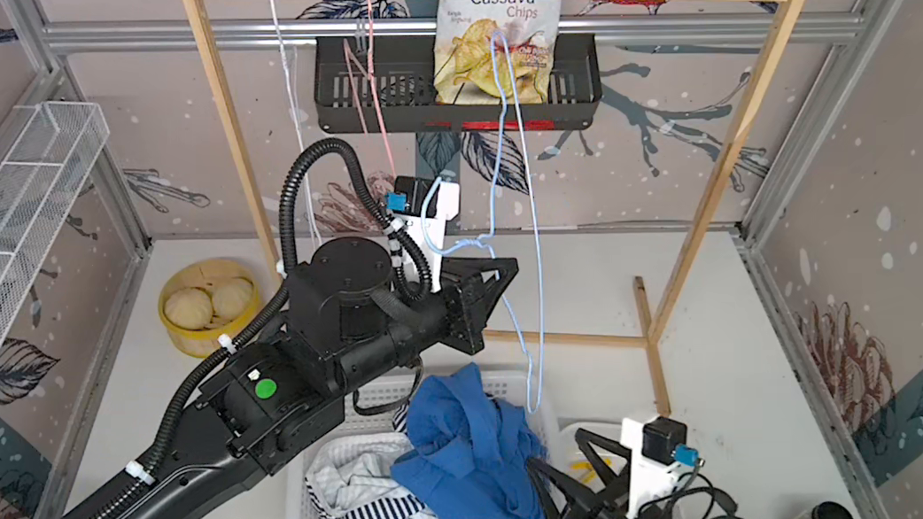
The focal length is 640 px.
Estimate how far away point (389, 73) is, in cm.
97.2
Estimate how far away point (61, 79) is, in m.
0.975
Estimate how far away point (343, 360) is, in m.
0.487
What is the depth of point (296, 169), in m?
0.419
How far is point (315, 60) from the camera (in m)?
0.905
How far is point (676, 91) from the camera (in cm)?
109.2
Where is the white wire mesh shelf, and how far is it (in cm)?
(38, 183), 87.4 cm
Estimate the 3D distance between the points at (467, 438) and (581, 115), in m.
0.495
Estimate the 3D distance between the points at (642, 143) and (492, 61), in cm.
42.3
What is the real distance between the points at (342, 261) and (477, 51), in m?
0.561
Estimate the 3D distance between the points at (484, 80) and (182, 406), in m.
0.629
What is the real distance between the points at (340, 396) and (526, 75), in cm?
59.2
